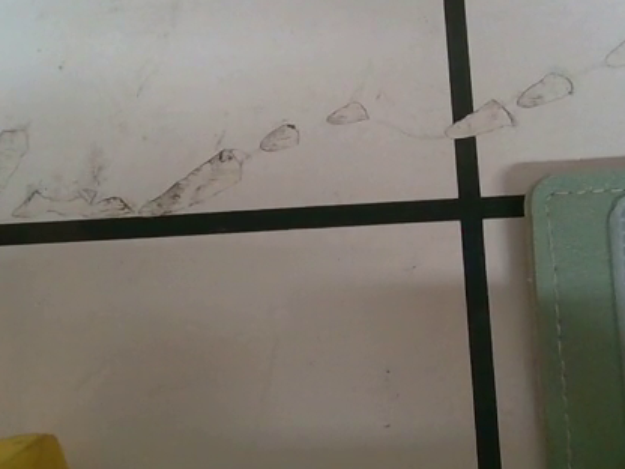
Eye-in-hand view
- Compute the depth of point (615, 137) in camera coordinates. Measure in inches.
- 4.1 inches or so.
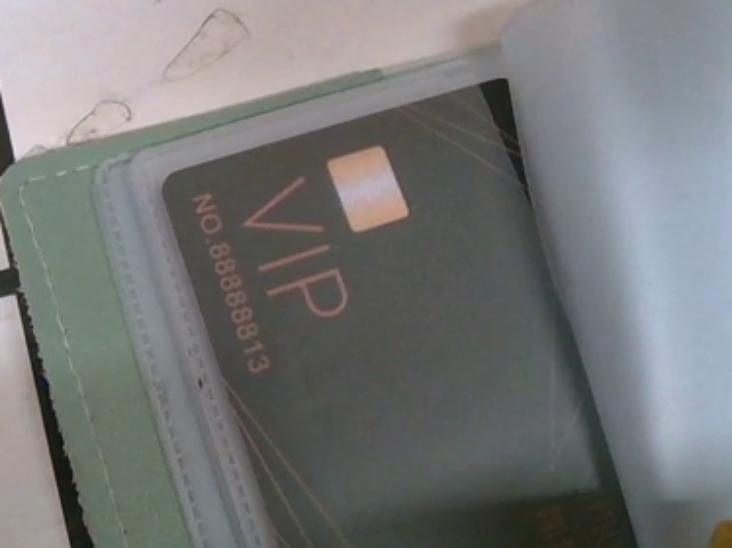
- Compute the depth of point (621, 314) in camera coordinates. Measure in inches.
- 4.1 inches or so.
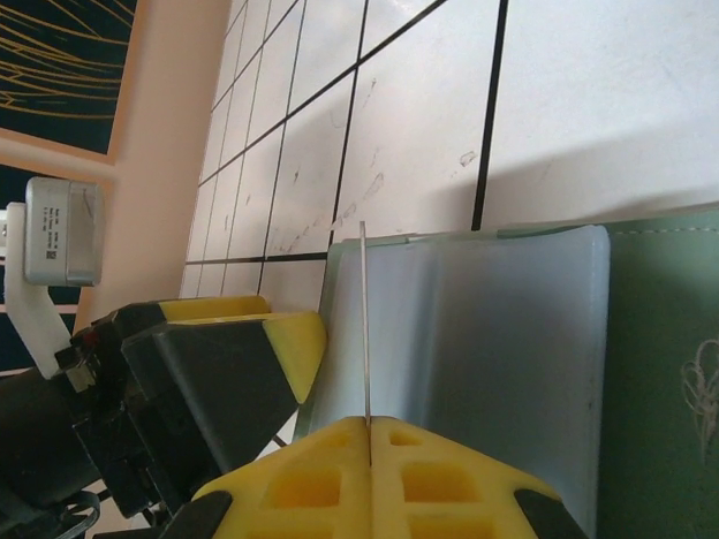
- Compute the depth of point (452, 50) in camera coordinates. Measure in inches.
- 6.6 inches or so.
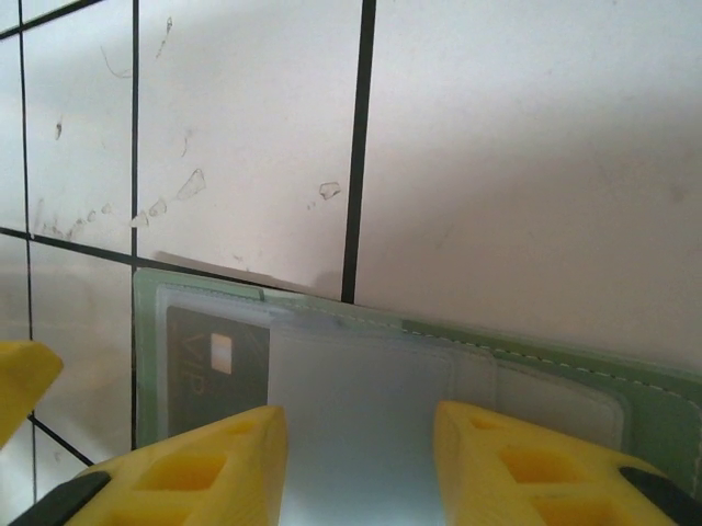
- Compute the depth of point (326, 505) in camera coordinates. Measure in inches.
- 4.3 inches or so.
